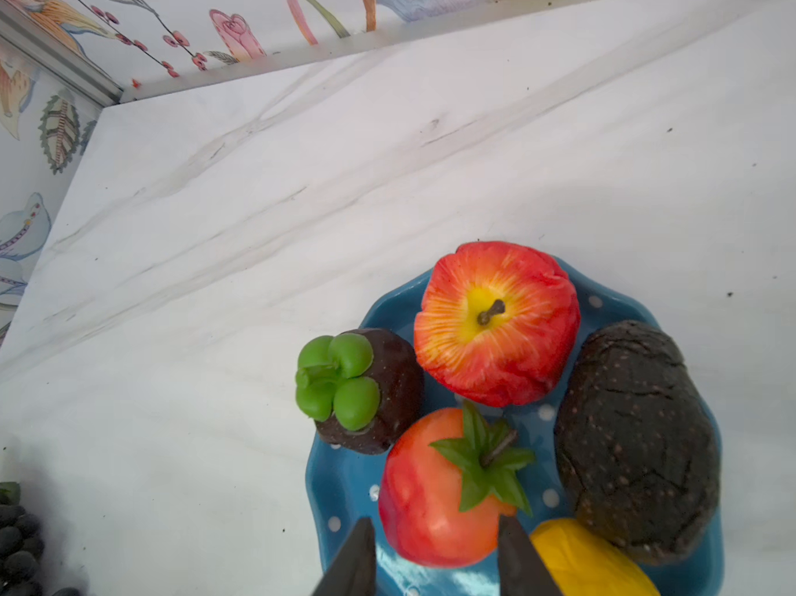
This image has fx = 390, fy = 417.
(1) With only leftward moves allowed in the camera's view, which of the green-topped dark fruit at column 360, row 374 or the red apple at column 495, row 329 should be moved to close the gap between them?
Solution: The red apple.
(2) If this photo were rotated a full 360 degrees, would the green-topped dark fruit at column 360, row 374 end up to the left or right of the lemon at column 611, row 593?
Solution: Left.
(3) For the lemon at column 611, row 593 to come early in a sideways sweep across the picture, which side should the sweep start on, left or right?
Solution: Right.
